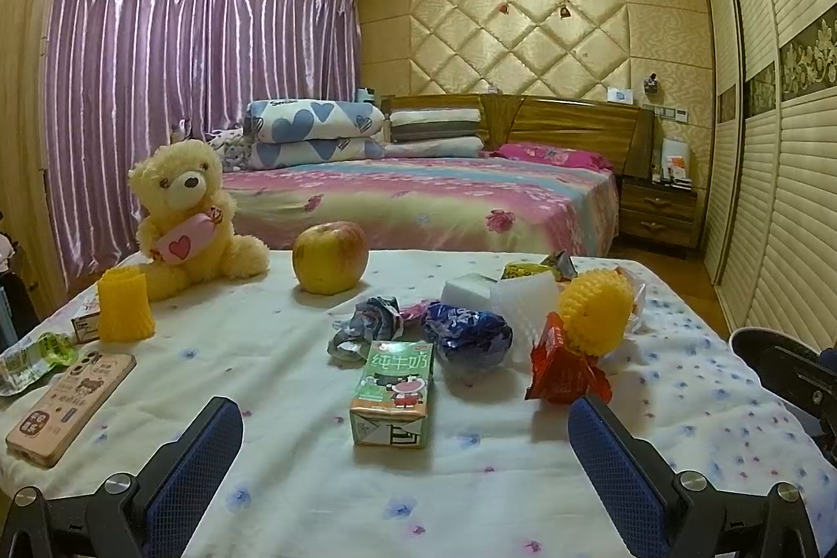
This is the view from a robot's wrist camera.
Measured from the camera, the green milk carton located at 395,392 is 10.1 in away.
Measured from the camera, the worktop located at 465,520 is 7.5 in away.
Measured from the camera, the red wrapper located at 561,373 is 9.9 in away.
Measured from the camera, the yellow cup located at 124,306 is 13.6 in away.
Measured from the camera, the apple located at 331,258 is 17.6 in away.
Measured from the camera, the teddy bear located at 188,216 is 18.2 in away.
